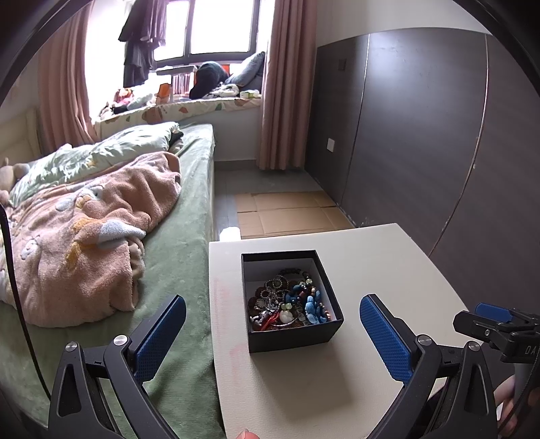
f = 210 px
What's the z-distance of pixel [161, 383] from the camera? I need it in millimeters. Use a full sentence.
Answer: Looking through the camera, pixel [161, 383] is about 167mm away.
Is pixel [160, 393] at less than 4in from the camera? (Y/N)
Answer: N.
